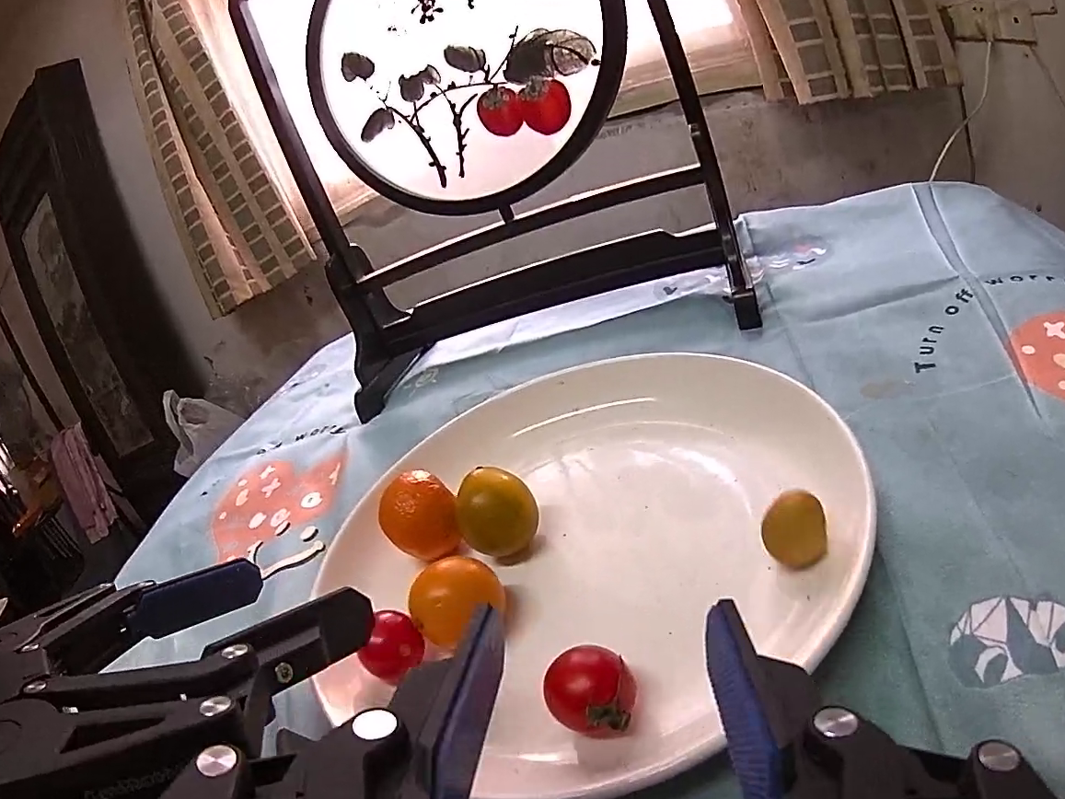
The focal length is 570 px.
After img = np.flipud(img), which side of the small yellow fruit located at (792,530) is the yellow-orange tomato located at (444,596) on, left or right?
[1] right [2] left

2

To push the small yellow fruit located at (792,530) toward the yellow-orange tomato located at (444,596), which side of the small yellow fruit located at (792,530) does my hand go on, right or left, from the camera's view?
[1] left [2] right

2

